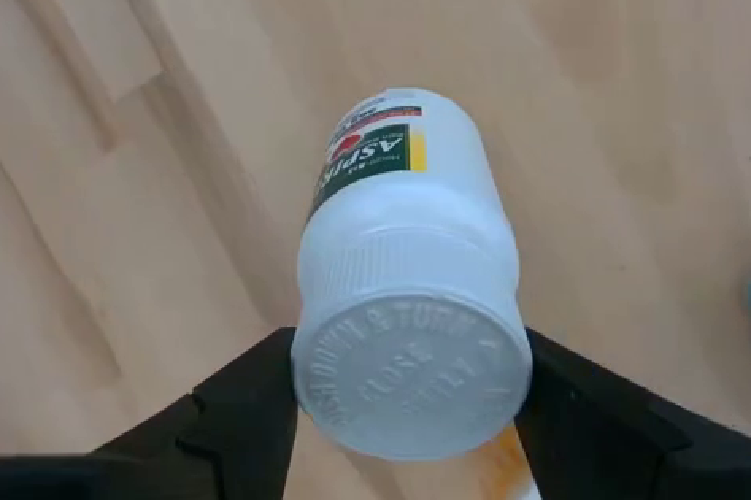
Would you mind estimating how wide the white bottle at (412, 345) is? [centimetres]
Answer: 4.3
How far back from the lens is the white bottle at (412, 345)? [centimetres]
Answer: 8.6
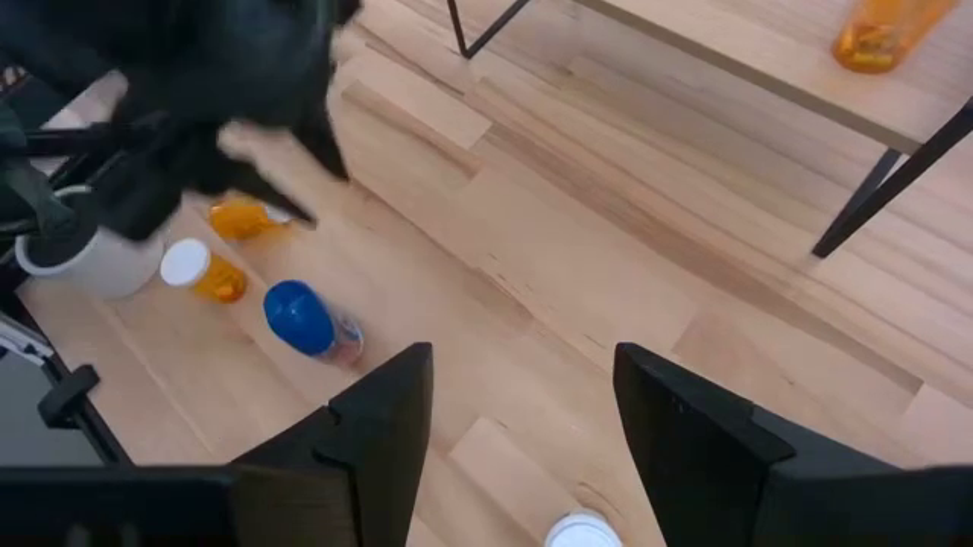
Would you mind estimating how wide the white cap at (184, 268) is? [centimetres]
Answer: 4.4
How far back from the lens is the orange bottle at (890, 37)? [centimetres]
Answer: 27.1
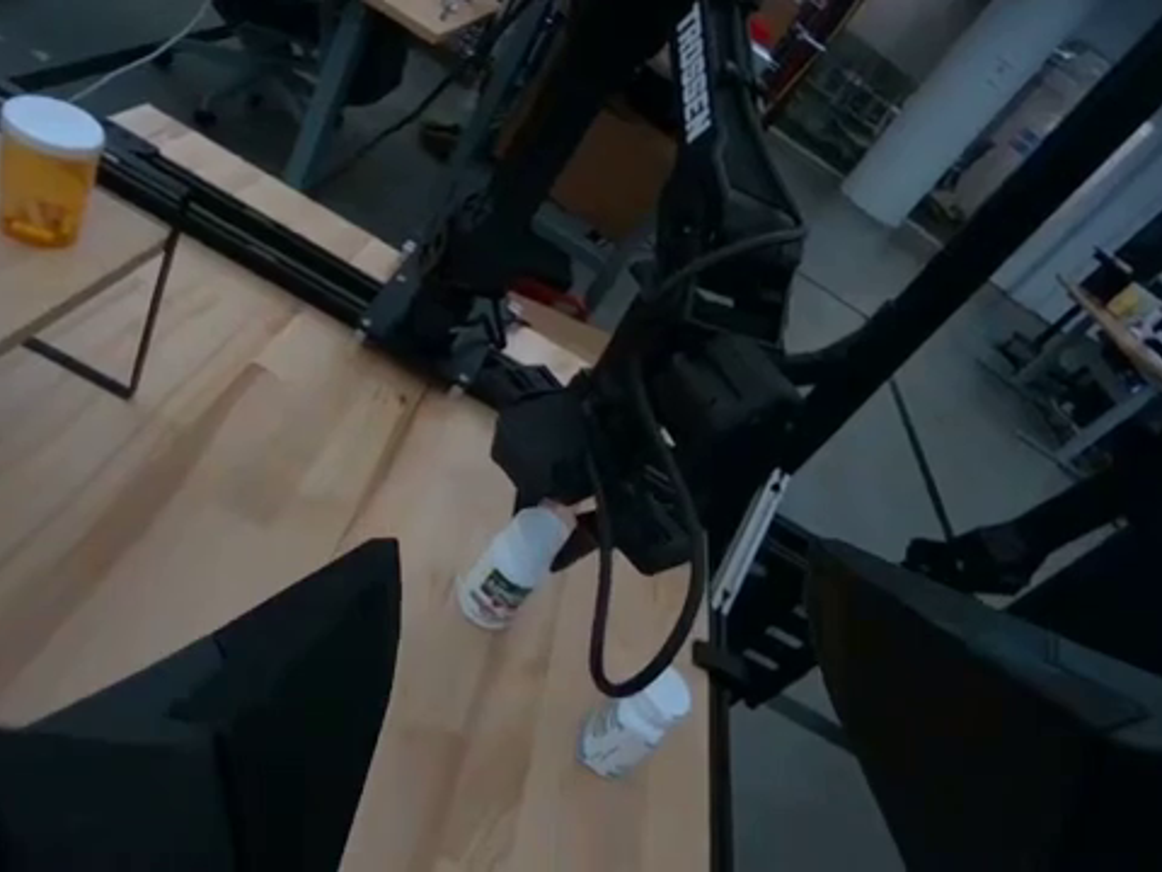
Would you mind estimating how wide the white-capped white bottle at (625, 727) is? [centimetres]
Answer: 3.8
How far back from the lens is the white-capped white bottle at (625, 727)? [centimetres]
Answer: 52.6
